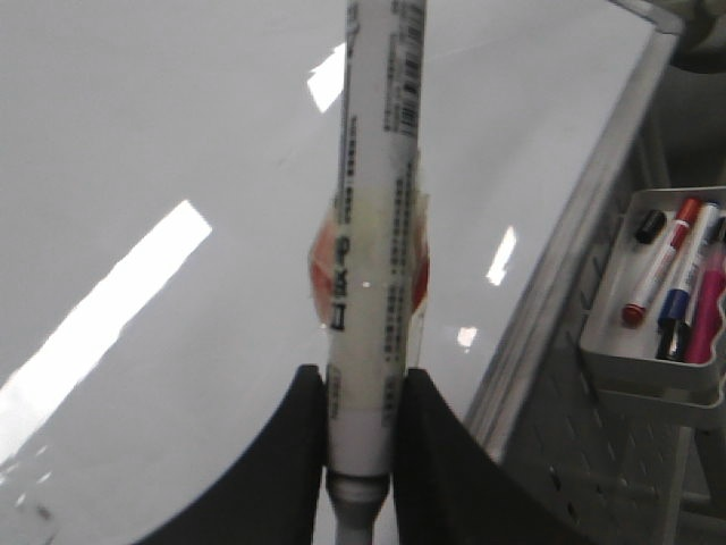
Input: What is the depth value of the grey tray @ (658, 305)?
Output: It's about 43.1 cm away.
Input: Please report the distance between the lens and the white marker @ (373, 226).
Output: The camera is 10.6 cm from the white marker @ (373, 226).
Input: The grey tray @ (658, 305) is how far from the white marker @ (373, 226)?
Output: Around 39.7 cm, point to point.
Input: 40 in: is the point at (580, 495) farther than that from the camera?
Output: No.
